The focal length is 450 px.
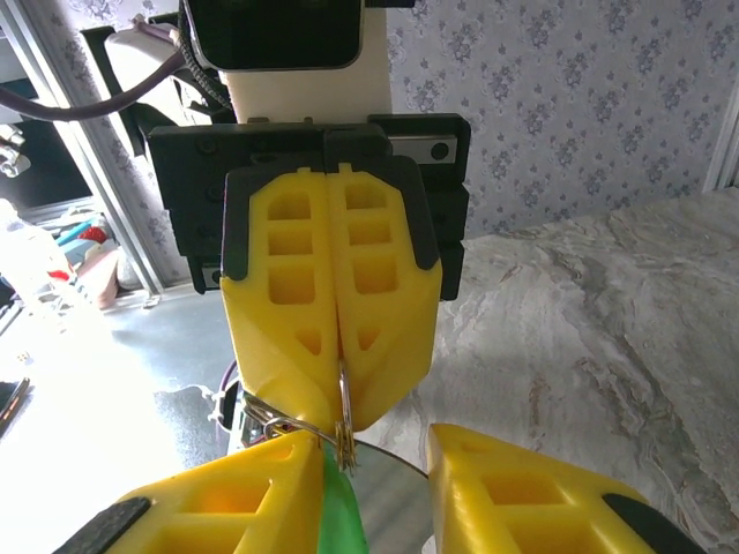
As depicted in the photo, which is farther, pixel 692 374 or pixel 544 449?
pixel 692 374

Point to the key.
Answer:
[342,514]

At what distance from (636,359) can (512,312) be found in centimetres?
15.2

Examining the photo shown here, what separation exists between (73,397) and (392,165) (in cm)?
63.1

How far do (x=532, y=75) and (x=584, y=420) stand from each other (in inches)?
19.78

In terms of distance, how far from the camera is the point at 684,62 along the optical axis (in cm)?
69.5

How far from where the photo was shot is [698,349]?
0.493 meters

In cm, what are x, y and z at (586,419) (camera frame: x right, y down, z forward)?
(21.3, 14.1, 44.5)

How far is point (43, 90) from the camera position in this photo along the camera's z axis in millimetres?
575

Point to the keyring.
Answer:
[343, 429]

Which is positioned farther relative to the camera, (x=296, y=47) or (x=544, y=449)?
(x=544, y=449)

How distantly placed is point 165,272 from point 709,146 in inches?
38.18

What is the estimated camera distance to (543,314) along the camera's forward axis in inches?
22.70

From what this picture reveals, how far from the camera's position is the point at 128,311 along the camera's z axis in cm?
72.4

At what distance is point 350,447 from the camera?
9.1cm

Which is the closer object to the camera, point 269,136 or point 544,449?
point 269,136

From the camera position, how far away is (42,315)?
60.3 cm

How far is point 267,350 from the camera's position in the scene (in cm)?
9.4

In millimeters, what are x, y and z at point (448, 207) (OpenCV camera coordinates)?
(27, -24, 157)
